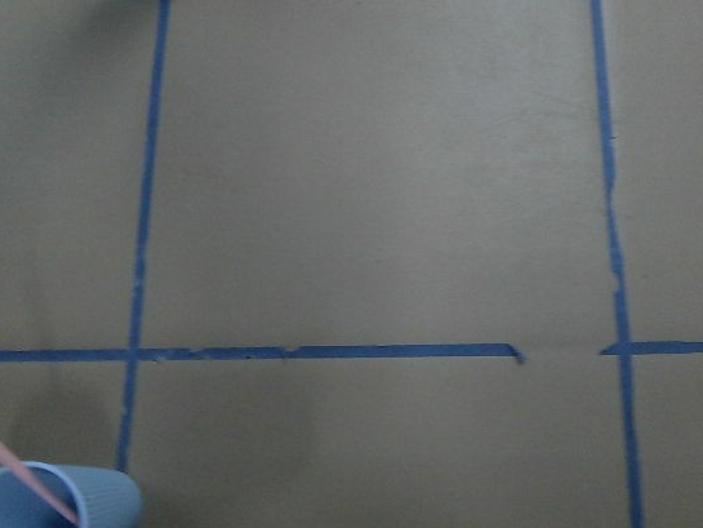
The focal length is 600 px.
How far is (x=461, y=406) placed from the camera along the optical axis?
45.4 cm

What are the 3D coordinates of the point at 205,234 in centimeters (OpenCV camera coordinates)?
(-11.5, -2.3, 47.3)

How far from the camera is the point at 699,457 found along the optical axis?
0.45 m

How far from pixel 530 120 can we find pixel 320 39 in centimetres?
18.6

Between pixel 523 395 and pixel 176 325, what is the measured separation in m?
0.27

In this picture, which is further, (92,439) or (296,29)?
(296,29)

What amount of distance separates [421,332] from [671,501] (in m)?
0.23

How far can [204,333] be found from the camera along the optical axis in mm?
461

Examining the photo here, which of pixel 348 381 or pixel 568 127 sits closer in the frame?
pixel 348 381

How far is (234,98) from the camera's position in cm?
49.0

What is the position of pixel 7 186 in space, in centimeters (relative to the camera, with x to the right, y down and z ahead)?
(-27.1, -6.1, 47.7)

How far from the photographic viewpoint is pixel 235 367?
457 mm

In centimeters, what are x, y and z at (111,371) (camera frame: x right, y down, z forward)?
(-18.2, 8.1, 45.6)

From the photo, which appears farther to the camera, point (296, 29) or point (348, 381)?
point (296, 29)

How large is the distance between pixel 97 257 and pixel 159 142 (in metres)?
0.10

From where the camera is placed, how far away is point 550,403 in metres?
0.46

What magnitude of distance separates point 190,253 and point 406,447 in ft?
0.74

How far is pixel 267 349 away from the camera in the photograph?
1.508 feet

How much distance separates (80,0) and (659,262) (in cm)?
51.9

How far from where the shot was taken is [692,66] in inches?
19.67

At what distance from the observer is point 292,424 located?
451 mm
